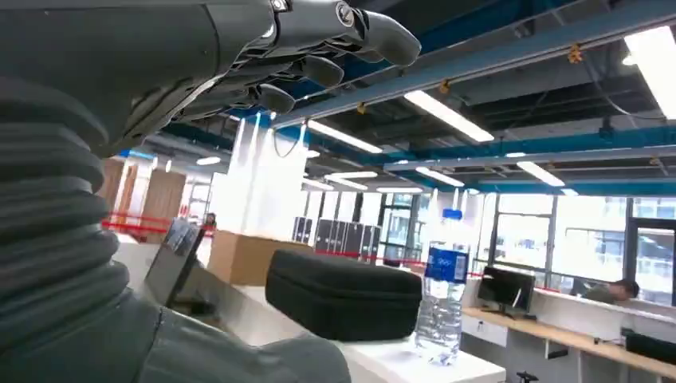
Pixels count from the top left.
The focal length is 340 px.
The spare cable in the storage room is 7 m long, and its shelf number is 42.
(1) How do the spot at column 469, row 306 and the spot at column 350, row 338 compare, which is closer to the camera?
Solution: The spot at column 350, row 338
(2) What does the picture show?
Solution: A dark robotic hand reaches into view in a bright office, near a white counter with objects on it.
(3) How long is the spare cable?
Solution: 7 m
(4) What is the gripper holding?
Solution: It doesn't appear to be holding anything; the hand is open.
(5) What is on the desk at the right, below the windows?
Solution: A black computer monitor
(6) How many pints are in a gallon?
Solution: 8 pints
